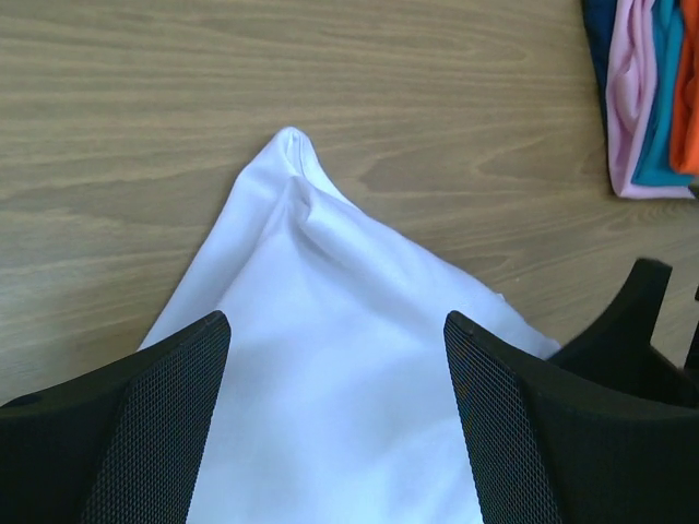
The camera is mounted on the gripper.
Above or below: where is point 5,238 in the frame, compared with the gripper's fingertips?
Above
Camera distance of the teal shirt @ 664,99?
36.3 centimeters
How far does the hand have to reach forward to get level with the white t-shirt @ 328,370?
2.7 centimeters
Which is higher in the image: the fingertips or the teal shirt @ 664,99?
The teal shirt @ 664,99
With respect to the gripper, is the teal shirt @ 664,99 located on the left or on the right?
Right
